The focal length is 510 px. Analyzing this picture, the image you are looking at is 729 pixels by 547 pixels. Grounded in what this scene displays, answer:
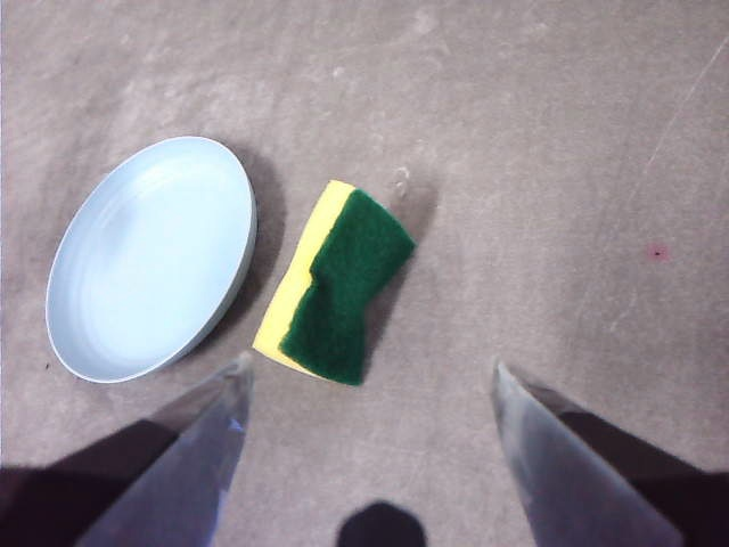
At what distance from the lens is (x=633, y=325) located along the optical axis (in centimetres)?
25.8

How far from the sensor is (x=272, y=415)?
0.325 m

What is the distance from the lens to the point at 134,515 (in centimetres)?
7.8

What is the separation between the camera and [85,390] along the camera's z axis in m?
0.400

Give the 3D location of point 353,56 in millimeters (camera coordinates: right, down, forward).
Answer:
(-16, -172, 411)

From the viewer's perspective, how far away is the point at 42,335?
444 mm

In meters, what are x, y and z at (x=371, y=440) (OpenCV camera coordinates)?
(-0.001, 0.096, 0.293)

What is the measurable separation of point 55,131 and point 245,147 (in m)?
0.277

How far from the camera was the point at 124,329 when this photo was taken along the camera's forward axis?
400mm

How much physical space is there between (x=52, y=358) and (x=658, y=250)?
0.451 metres

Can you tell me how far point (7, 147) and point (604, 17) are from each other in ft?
2.053

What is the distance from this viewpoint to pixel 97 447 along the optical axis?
3.40 inches

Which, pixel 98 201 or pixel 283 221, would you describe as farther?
pixel 98 201

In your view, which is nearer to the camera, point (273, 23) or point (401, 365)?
point (401, 365)

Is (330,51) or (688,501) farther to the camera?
(330,51)

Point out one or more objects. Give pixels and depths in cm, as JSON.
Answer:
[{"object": "cloth", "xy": [336, 283], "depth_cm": 28.4}]

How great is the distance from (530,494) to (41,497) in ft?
0.297

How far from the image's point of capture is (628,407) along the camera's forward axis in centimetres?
24.6
